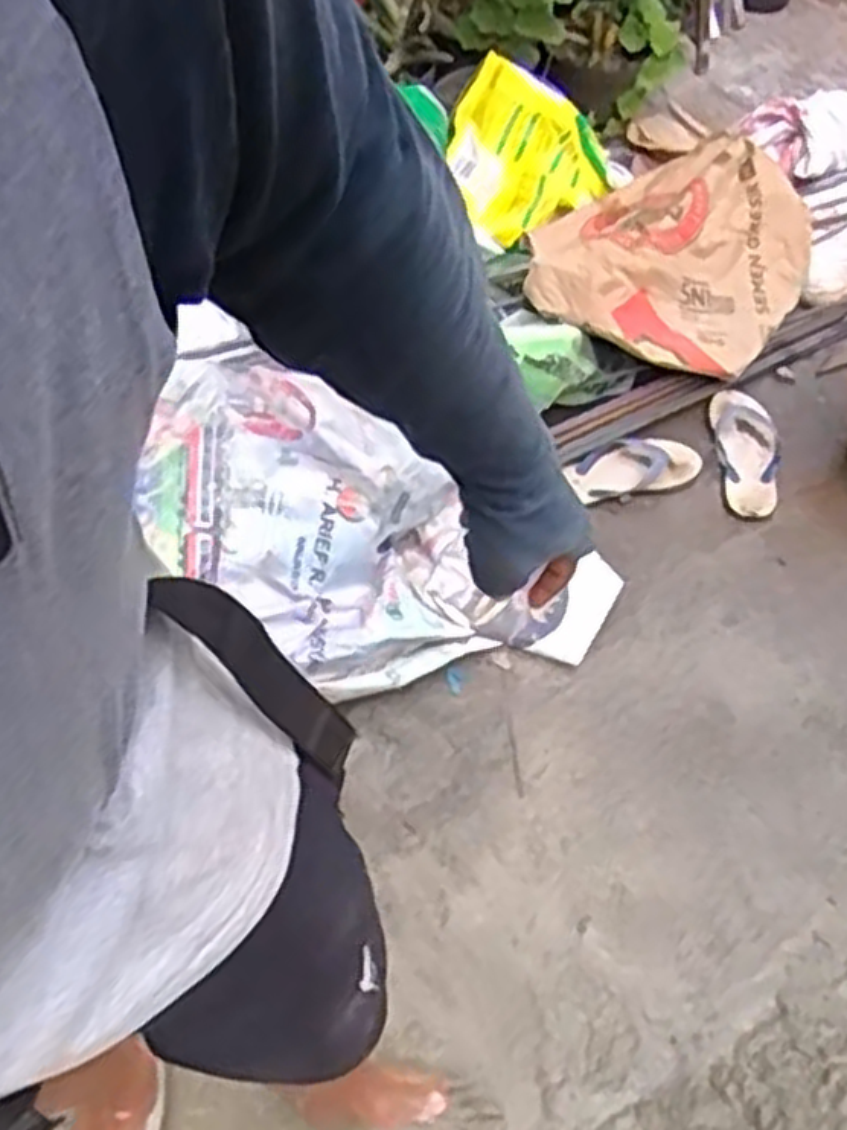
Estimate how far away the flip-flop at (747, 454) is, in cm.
165.7
